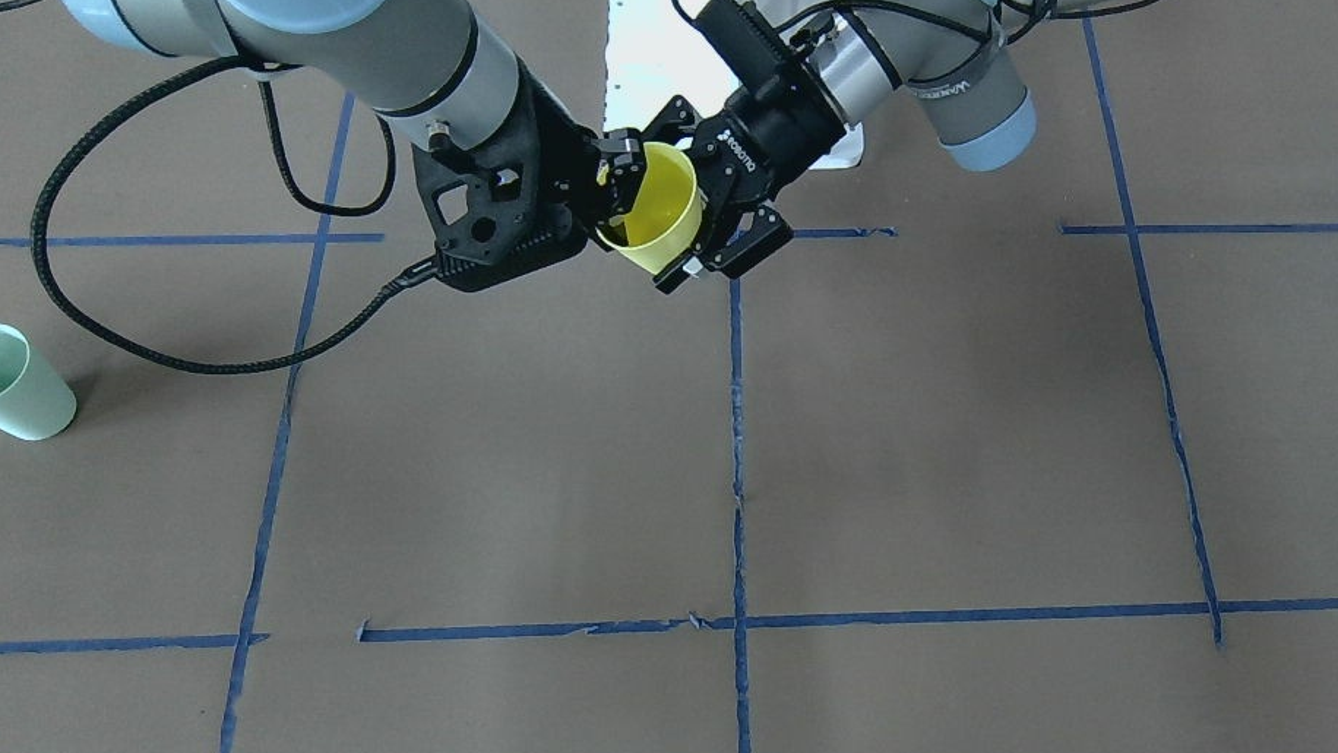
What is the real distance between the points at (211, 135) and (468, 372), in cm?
39.5
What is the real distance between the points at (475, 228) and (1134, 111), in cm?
79.6
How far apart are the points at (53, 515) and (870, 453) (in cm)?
69.4
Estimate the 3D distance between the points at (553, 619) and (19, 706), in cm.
40.9
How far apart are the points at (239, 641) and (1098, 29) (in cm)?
106.1
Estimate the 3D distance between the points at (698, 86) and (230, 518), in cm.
60.4
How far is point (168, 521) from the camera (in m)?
0.848
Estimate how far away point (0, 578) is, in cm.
82.1
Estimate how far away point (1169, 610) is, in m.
0.856
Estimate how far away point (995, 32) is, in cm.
72.7
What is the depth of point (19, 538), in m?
0.841
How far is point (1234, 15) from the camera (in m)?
1.152
